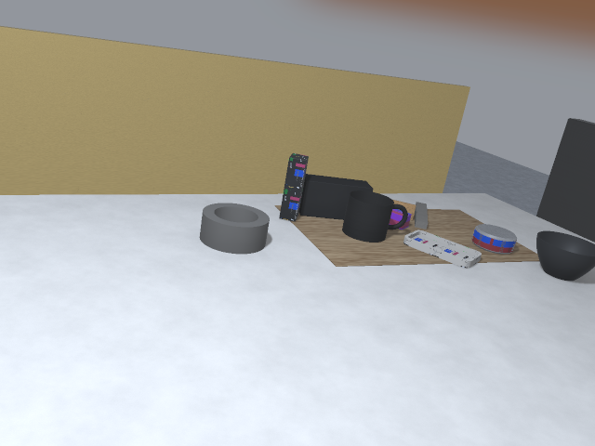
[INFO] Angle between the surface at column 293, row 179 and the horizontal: 90 deg
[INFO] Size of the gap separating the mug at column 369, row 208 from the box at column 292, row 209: 93mm
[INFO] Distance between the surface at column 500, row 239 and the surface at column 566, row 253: 136mm
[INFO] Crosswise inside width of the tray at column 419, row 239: 63mm
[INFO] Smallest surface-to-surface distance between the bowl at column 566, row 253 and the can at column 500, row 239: 45mm
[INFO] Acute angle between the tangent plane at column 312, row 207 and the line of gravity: 0 deg
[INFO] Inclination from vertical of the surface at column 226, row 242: 0 deg
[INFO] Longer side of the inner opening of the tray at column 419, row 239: 126mm
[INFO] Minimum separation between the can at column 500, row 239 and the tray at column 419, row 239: 56mm
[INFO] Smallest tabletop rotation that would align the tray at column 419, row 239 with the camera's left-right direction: 37 deg
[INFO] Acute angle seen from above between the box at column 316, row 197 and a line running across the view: 9 deg
